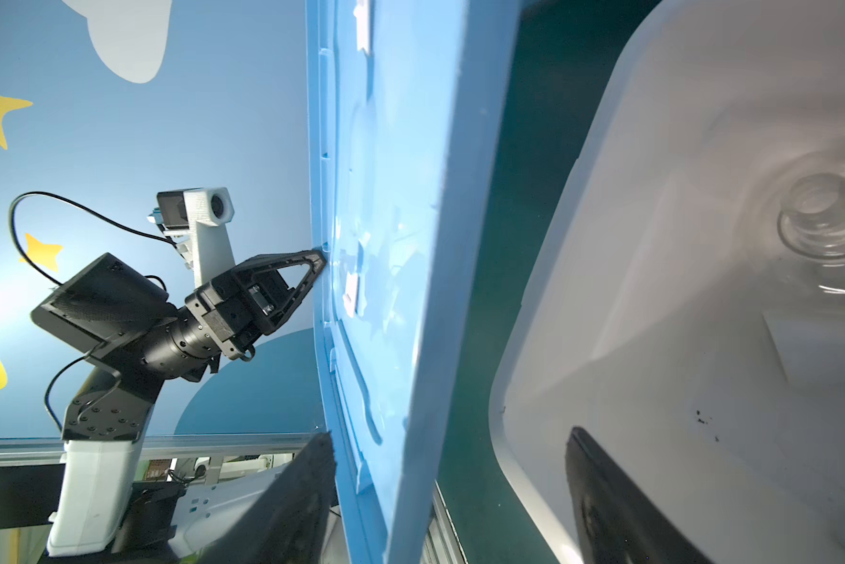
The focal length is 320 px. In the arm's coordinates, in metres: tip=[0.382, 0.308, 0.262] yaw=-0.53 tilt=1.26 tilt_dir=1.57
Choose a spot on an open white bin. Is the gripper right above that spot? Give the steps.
Open white bin: pixel (677, 249)
Spot straight below the gripper: (750, 445)
Error right in the image ≈ 0.026 m (measured in the arm's xy plane; from this camera angle, the point appears left of the landing spot)
Error up in the image ≈ 0.101 m
Image right, in the arm's axes = (cos(yaw), sin(yaw)) = (cos(-0.53), sin(-0.53)) = (0.863, -0.506)
Image up, in the arm's axes = (-sin(yaw), cos(yaw)) = (0.506, 0.863)
Move = error right × image right + error up × image up = 0.026 × (0.863, -0.506) + 0.101 × (0.506, 0.863) = (0.074, 0.074) m
New position = tip + move = (0.382, 0.308) + (0.074, 0.074) = (0.456, 0.382) m
Distance to move = √(0.074² + 0.074²) = 0.105 m
Lined up (within 0.02 m)? 0.105 ≥ 0.02, so no
